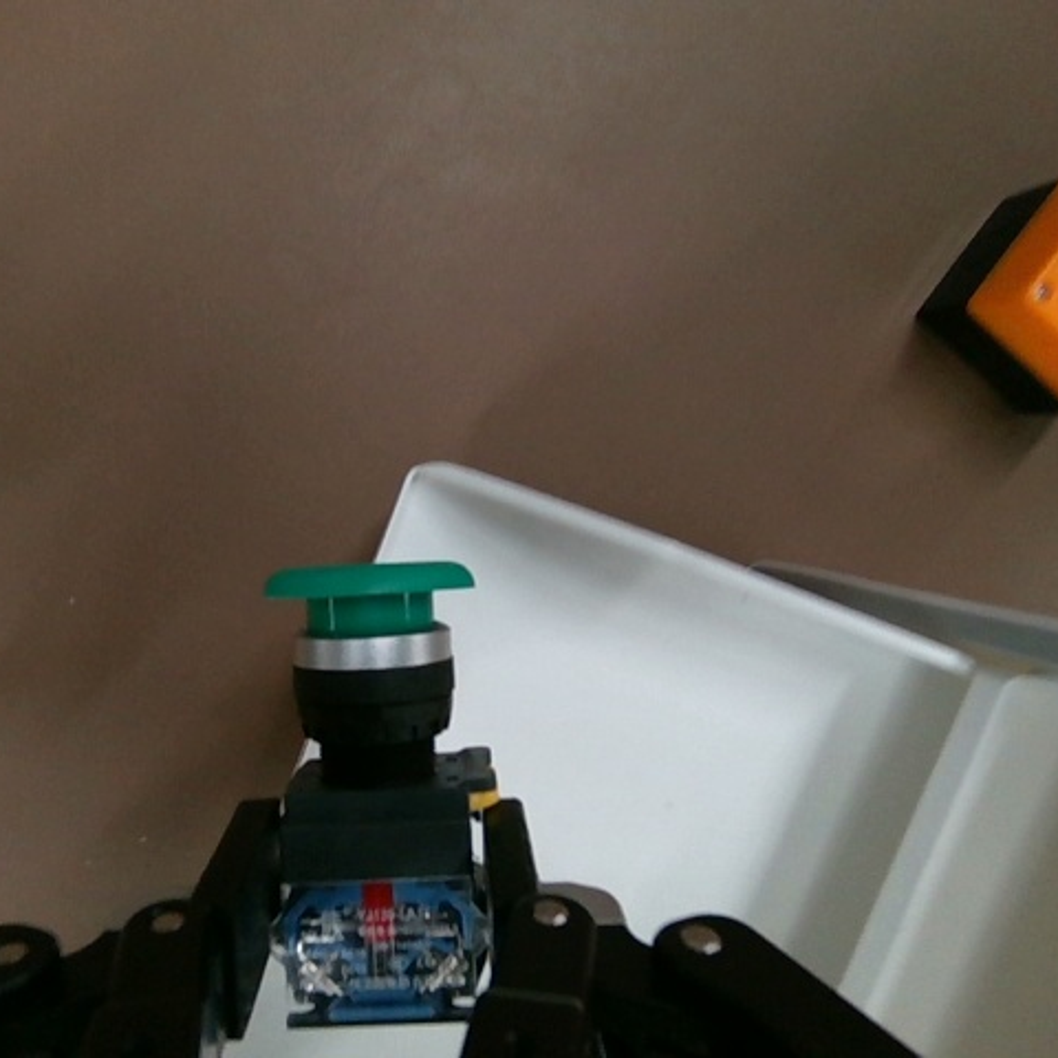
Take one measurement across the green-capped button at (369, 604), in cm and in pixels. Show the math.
True size ≈ 1.2 cm
Edge pixels: (368, 566), (371, 636)
Size in the image = sqrt((371 - 368)^2 + (636 - 566)^2) = 70 px
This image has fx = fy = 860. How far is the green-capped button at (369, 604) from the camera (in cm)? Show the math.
Depth = focal length * true size / size in the image = 860 * 1.2 / 70 = 14.7 cm
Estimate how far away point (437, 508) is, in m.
0.290
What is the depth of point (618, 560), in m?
0.297
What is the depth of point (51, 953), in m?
0.109
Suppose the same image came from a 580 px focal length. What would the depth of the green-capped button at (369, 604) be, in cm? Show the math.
Depth = focal length * true size / size in the image = 580 * 1.2 / 70 = 9.9 cm
